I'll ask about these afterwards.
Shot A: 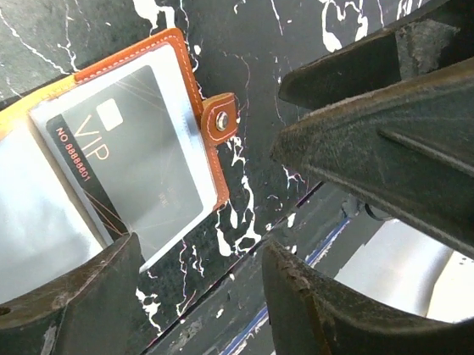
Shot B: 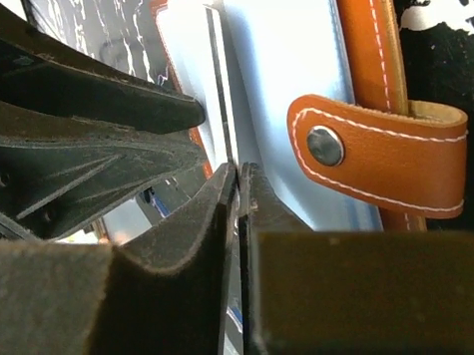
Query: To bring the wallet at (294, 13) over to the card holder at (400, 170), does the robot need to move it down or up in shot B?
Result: down
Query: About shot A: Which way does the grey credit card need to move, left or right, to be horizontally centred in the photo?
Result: right
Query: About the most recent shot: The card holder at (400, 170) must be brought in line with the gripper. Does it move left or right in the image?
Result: left
